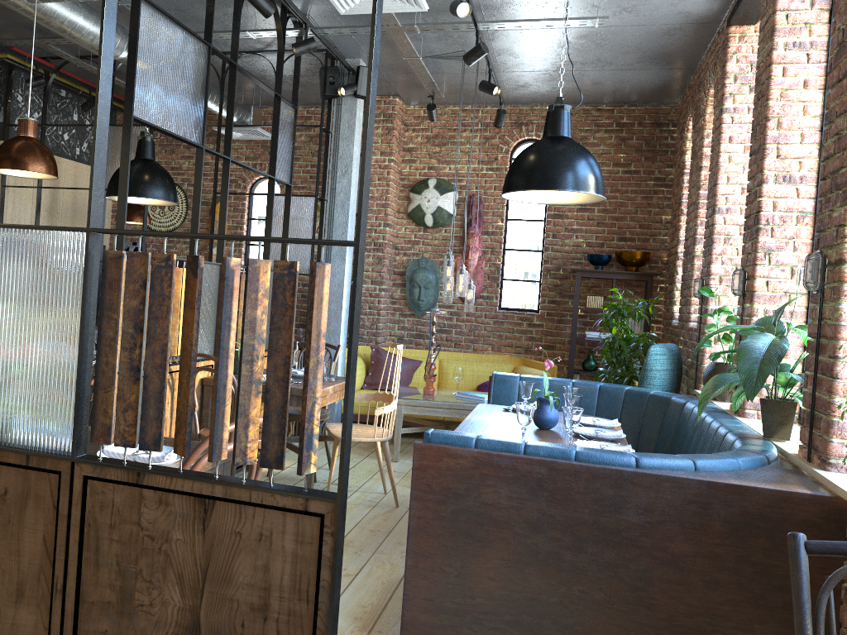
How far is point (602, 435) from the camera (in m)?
3.68
